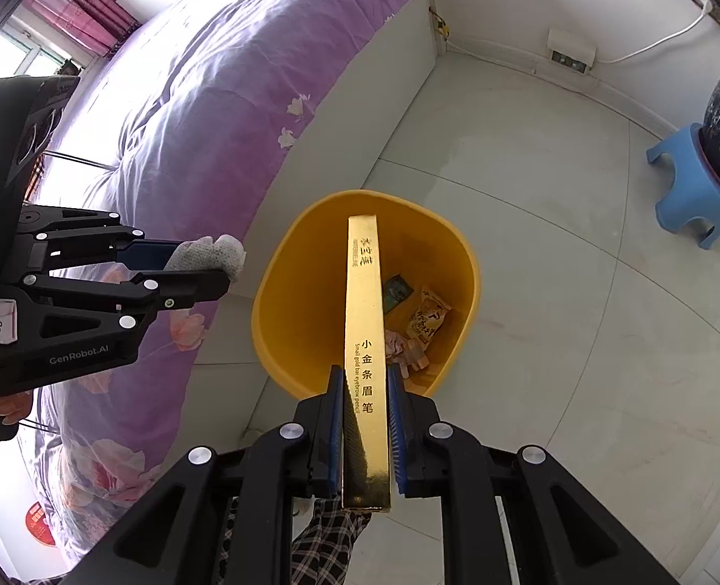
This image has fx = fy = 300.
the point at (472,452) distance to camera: 2.5 inches.
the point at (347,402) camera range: 4.2 inches.
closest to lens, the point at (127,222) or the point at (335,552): The point at (127,222).
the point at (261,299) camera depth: 12.2 inches.
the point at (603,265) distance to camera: 20.7 inches.
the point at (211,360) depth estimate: 19.5 inches.
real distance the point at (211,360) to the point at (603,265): 33.3 inches.
